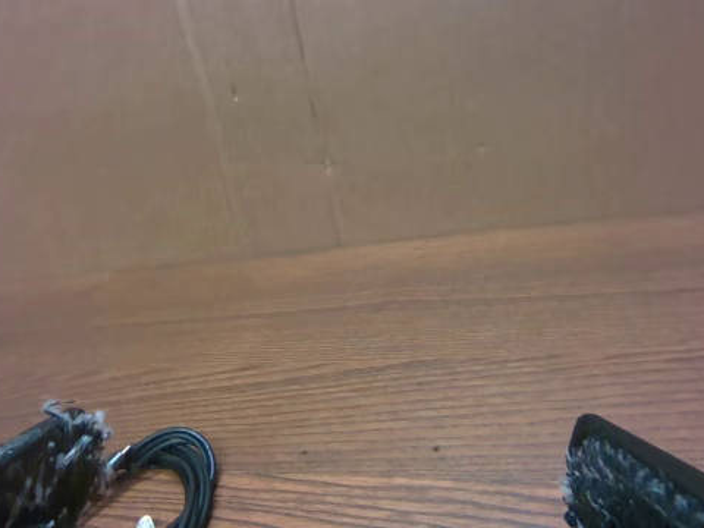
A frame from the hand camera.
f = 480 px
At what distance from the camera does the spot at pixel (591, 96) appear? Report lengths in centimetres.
52.7 cm
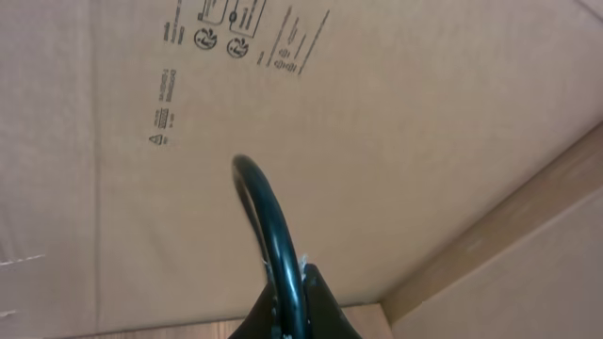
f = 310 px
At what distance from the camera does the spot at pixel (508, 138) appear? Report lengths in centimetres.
42.6 cm
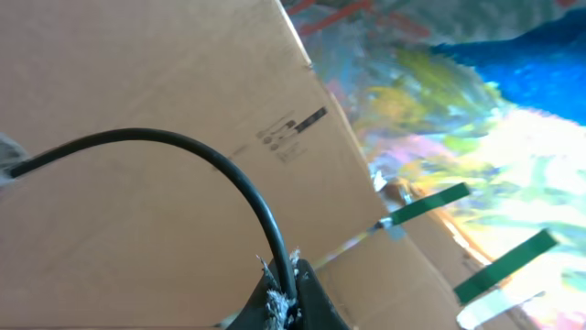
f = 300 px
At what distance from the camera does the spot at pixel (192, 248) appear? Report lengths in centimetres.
67.5 cm
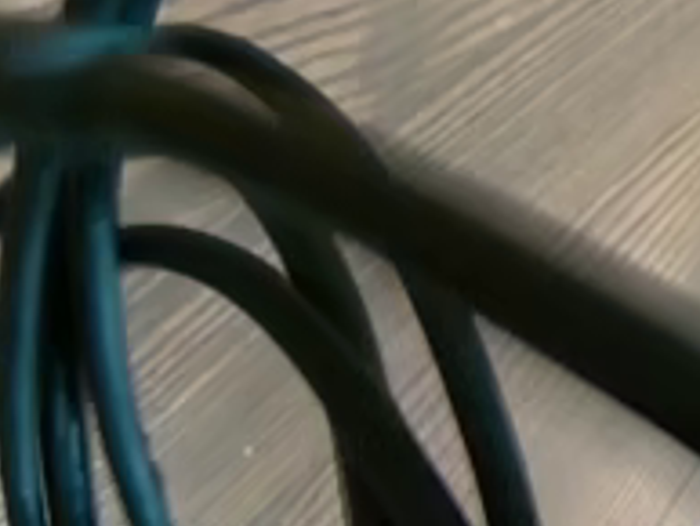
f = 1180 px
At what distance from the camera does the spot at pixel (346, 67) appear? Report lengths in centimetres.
34.7 cm
